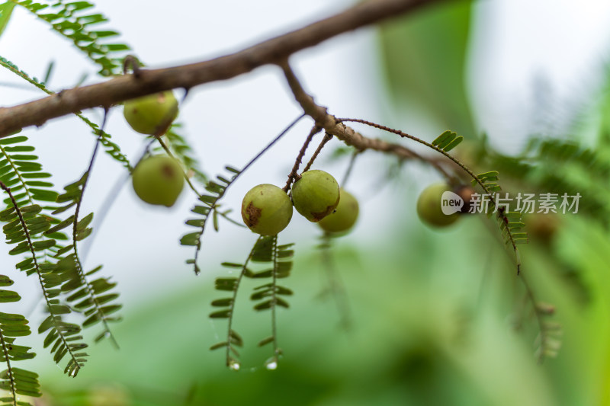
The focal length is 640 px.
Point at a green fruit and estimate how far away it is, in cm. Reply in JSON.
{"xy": [315, 195], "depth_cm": 28.5}
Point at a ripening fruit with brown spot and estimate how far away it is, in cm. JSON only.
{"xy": [151, 113], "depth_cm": 29.0}
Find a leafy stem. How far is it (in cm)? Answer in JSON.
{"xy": [75, 241], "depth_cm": 28.8}
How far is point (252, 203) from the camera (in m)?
0.284
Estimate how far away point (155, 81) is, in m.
0.233
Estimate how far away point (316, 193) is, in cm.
28.5
